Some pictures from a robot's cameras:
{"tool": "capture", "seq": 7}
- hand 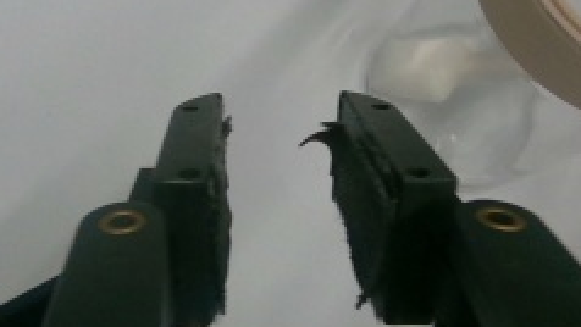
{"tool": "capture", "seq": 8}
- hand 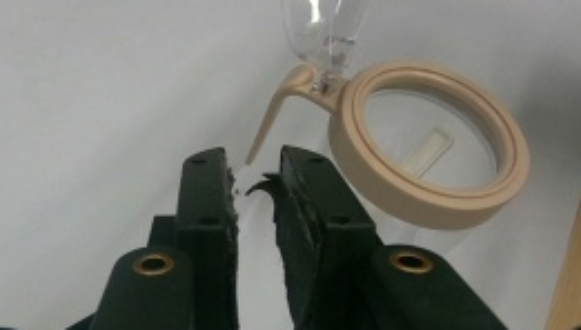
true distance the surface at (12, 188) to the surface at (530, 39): 43 centimeters
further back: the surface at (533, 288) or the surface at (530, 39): the surface at (530, 39)
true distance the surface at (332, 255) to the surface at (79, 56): 29 centimeters
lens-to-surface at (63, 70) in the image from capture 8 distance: 30 centimeters
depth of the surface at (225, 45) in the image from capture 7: 21 centimeters
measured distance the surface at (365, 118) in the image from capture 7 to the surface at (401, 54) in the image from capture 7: 12 centimeters
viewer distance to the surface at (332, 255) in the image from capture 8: 8 centimeters
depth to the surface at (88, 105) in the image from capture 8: 29 centimeters
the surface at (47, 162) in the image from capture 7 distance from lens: 17 centimeters
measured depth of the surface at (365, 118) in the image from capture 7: 10 centimeters
